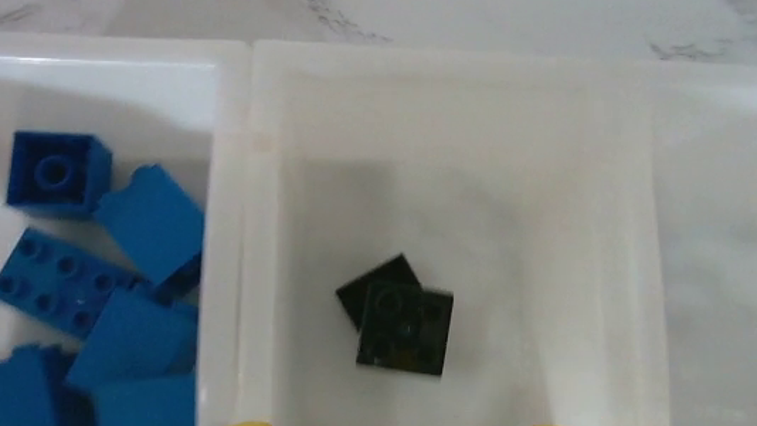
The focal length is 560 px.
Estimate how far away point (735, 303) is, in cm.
25.9
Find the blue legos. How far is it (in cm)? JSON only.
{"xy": [85, 325], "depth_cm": 21.2}
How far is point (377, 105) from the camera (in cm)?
19.4
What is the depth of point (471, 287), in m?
0.25
